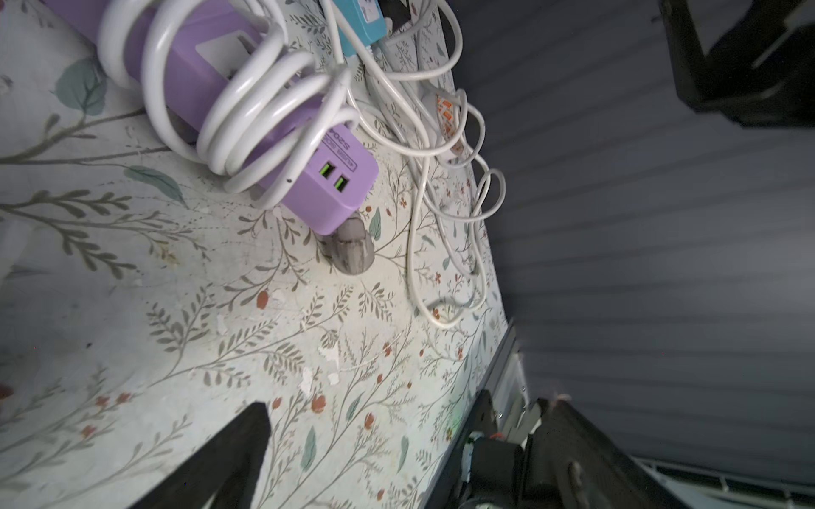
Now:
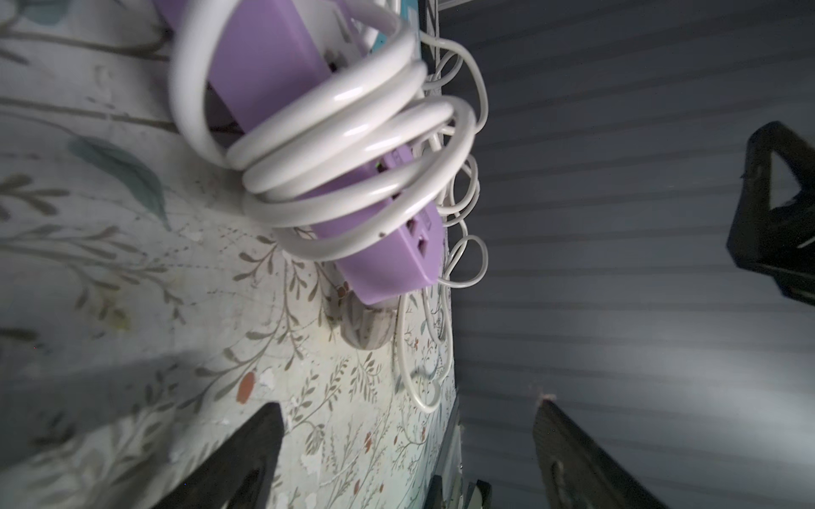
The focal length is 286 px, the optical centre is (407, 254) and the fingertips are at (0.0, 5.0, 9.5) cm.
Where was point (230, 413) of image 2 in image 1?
[254, 314]
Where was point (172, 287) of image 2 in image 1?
[198, 241]
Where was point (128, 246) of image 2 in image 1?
[167, 220]
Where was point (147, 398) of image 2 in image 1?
[198, 300]
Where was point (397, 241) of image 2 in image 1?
[312, 183]
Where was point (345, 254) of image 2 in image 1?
[276, 201]
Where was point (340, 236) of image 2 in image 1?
[269, 188]
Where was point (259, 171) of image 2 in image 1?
[212, 161]
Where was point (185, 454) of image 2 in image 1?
[228, 332]
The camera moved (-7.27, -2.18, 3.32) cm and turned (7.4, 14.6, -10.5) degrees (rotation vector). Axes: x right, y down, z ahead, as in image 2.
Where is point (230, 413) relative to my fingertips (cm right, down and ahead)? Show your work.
In image 1: (254, 314)
Lens distortion: small
Corrected for the turn = (254, 314) rotated by (-7.4, -14.6, 10.5) degrees = (120, 327)
Parallax in x = 120 - 230 = -110 px
Pixels from centre = 120 - 407 = -287 px
Depth = (focal length * move right - pixels from centre * move ahead) / parallax = (286 * (-7.27) - (-287) * 3.32) / (-110) = (-2079.22 - (-952.84)) / (-110) = -1126.38 / (-110) = 10.2 cm
Right of the camera: about -6.3 cm
Down from the camera: about 5.3 cm
From the fingertips = (right, down, depth) - fingertips = (-6.3, 5.3, 10.2) - (0.0, 5.0, 9.5) = (-6.3, 0.3, 0.7) cm
Is that point where the fingertips would close? no
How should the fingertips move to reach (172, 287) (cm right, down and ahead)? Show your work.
In image 1: (198, 241)
Lens distortion: small
Corrected for the turn = (198, 241) rotated by (-7.4, -14.6, 10.5) degrees = (64, 224)
Parallax in x = 64 - 172 = -108 px
Pixels from centre = 64 - 407 = -343 px
Depth = (focal length * move right - pixels from centre * move ahead) / parallax = (286 * (-7.27) - (-343) * 3.32) / (-108) = (-2079.22 - (-1138.76)) / (-108) = -940.46 / (-108) = 8.7 cm
Right of the camera = (x - centre x) * depth / focal length = (172 - 407) * 8.7 / 286 = -7.1 cm
Down from the camera = (y - centre y) * depth / focal length = (287 - 254) * 8.7 / 286 = 1.0 cm
From the fingertips = (right, down, depth) - fingertips = (-7.1, 1.0, 8.7) - (0.0, 5.0, 9.5) = (-7.1, -4.0, -0.8) cm
Is that point where the fingertips would close? no
